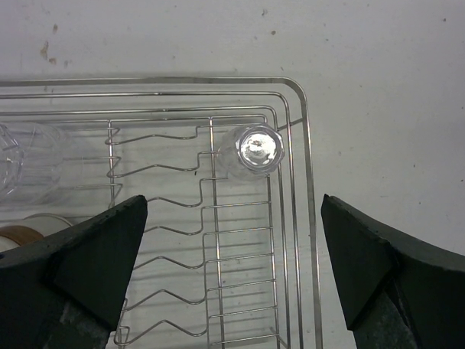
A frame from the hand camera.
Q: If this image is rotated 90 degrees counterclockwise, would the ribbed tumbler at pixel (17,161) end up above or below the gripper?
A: Below.
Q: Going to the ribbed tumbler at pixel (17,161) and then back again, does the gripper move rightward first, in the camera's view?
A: No.
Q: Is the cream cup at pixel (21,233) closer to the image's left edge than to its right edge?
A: Yes.
